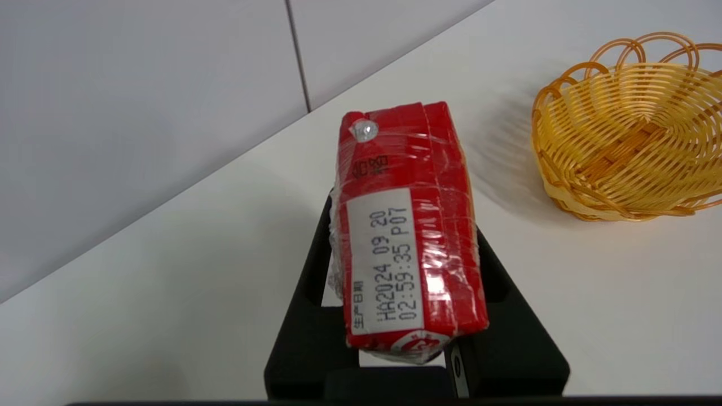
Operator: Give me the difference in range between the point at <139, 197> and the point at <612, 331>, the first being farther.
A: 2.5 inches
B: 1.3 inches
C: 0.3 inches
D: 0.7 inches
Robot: A
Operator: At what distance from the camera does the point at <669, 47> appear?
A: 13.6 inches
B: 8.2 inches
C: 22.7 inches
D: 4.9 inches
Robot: A
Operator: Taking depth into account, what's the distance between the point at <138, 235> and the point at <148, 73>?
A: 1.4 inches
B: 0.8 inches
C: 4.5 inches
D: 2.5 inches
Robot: C
